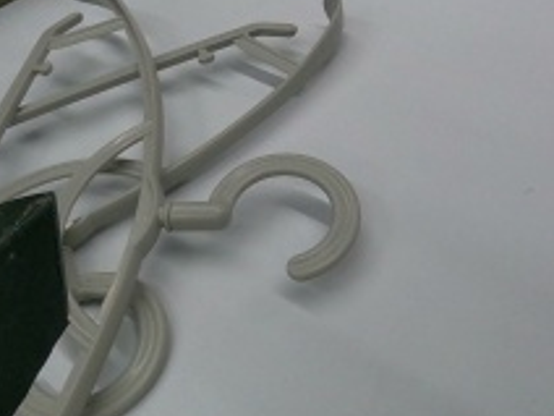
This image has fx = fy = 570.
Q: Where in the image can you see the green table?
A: I'd need a view that shows the green table, and this one doesn't.
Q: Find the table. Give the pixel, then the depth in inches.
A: (529, 100), 11.5 inches
